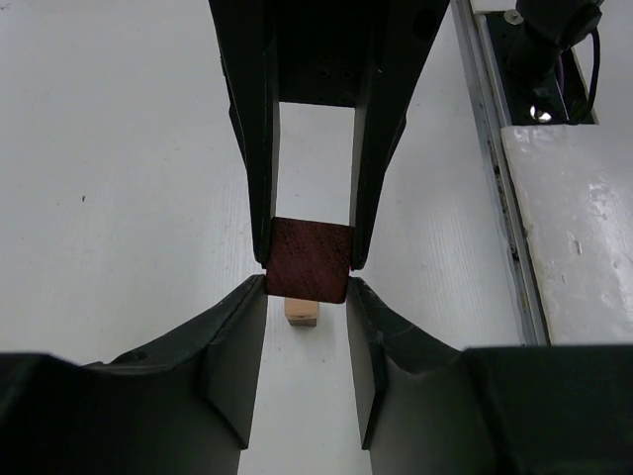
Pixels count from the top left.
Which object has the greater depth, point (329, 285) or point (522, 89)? Point (522, 89)
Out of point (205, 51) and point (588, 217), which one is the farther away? Point (205, 51)
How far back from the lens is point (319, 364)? Approx. 16.2 inches
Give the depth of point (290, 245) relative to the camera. Approx. 5.5 inches
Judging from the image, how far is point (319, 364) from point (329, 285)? Approx. 11.5 inches
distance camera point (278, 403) Approx. 15.6 inches
